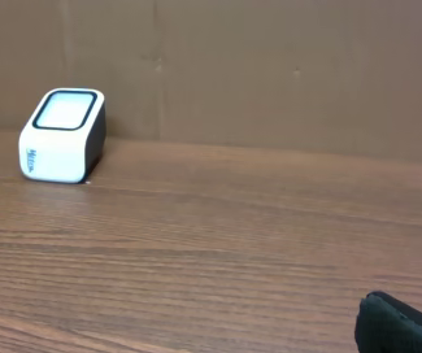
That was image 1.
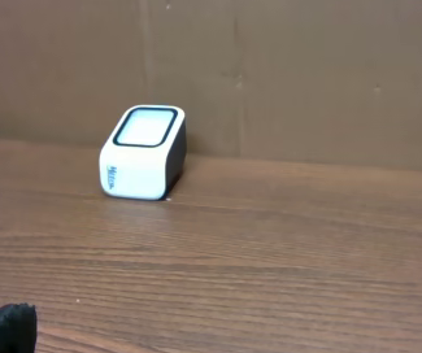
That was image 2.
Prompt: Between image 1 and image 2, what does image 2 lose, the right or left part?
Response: right

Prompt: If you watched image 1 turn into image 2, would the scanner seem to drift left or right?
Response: right

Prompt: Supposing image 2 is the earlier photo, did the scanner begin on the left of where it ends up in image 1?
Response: no

